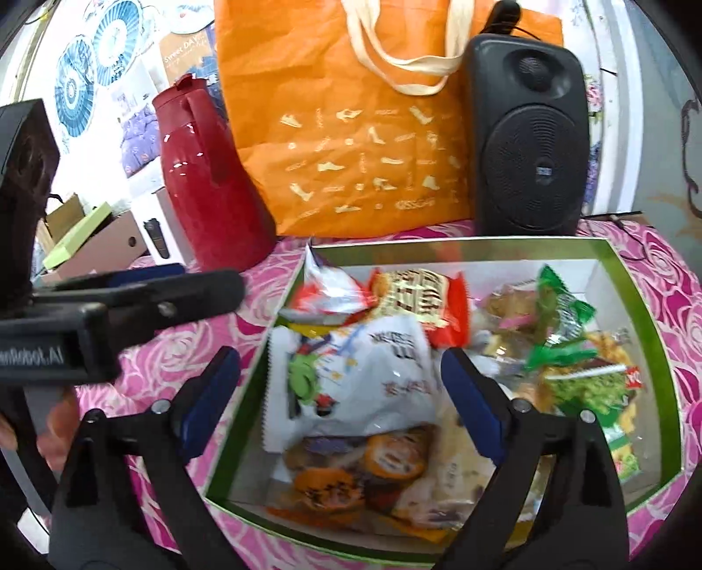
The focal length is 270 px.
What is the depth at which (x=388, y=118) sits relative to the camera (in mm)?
254

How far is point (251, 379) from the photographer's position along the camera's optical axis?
0.15m

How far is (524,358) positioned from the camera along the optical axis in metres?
0.12

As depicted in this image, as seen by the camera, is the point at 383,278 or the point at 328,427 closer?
the point at 328,427

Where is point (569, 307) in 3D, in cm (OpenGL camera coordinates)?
(12.6, -1.7, -10.6)

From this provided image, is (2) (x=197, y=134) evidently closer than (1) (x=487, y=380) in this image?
No

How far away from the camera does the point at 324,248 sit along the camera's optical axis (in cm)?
22.8

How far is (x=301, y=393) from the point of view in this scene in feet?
0.40

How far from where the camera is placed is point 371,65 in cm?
20.1

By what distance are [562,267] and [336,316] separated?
0.660ft

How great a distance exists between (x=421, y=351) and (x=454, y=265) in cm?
10.3

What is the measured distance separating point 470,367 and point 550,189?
19.6 cm

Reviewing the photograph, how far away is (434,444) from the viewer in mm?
105

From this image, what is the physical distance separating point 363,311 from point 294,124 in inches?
8.55

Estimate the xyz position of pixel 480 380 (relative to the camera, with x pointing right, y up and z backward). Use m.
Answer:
(0.049, -0.036, -0.079)

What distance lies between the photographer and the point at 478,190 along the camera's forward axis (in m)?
0.21

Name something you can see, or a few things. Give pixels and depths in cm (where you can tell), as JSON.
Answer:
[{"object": "red-and-white packet", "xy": [324, 289]}, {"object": "white snack packet", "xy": [363, 376], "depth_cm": 12.2}, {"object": "orange-red packet", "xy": [420, 302], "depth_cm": 17.3}, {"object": "green snack box", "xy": [628, 283]}]
